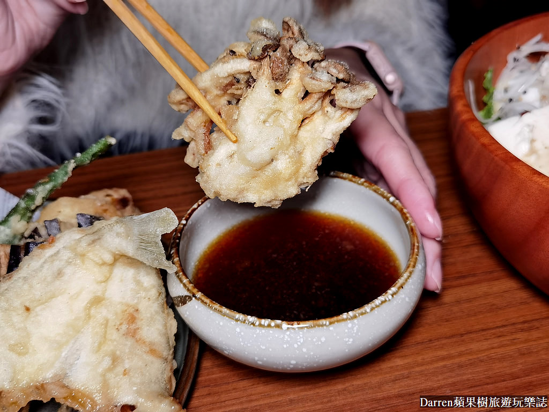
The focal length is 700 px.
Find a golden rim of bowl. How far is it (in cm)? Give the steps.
Location: (303, 323)
Opposite edges: (174, 296), (420, 248)
Size in pixels = √((420 - 174)² + (296 - 248)²) = 251 px
Physical size ≈ 10.2 cm
Depth = focal length · physical size / size in pixels = 700 · 10.2 / 251 = 28.4 cm
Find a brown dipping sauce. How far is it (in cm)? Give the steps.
Location: (297, 266)
Opposite edges: (195, 272), (397, 262)
Size in pixels = √((397 - 195)² + (272 - 262)²) = 202 px
Physical size ≈ 9.6 cm
Depth = focal length · physical size / size in pixels = 700 · 9.6 / 202 = 33.3 cm
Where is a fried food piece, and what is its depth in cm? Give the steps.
Location: (268, 115)
Opposite edges: (202, 189), (323, 49)
Size in pixels = √((323 - 202)² + (189 - 49)²) = 185 px
Physical size ≈ 7.8 cm
Depth = focal length · physical size / size in pixels = 700 · 7.8 / 185 = 29.5 cm
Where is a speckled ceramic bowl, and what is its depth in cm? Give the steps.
Location: (303, 333)
Opposite edges: (176, 304), (424, 263)
Size in pixels = √((424 - 176)² + (304 - 263)²) = 251 px
Physical size ≈ 10.1 cm
Depth = focal length · physical size / size in pixels = 700 · 10.1 / 251 = 28.2 cm
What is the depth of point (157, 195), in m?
0.443
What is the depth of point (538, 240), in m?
0.299
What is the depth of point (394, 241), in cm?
33.1
